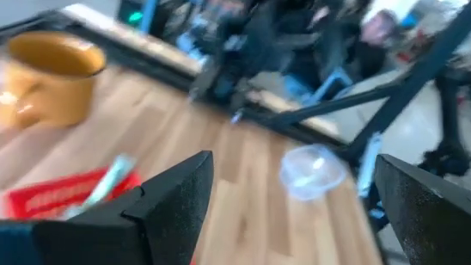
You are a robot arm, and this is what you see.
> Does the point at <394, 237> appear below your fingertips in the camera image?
Yes.
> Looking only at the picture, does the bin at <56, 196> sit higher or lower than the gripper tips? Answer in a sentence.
In the picture, the bin at <56, 196> appears lower than the gripper tips.
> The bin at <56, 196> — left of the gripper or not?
Yes.
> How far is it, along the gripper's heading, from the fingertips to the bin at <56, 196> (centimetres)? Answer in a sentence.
The remaining forward travel before the fingers are even with the bin at <56, 196> is 13.9 cm.
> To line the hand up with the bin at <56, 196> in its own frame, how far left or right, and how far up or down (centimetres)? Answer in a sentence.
Aligning the claw with the bin at <56, 196> in gripper coordinates takes 23.1 cm to the left and 11.3 cm down.
